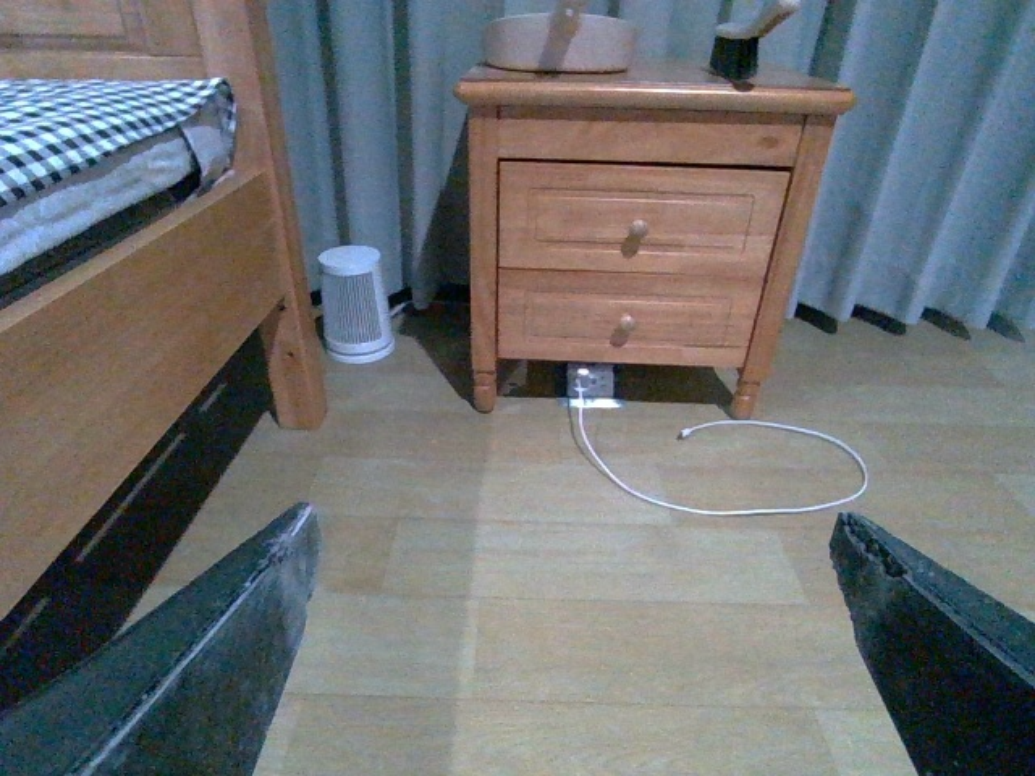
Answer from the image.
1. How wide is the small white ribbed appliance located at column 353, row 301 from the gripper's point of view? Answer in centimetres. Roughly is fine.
11 centimetres
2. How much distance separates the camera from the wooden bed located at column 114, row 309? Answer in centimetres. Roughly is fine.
51 centimetres
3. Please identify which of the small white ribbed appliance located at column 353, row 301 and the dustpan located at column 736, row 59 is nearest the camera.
the dustpan
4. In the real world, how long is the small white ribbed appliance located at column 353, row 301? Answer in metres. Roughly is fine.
0.21 metres
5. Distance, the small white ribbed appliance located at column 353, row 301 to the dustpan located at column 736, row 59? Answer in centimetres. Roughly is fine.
70 centimetres
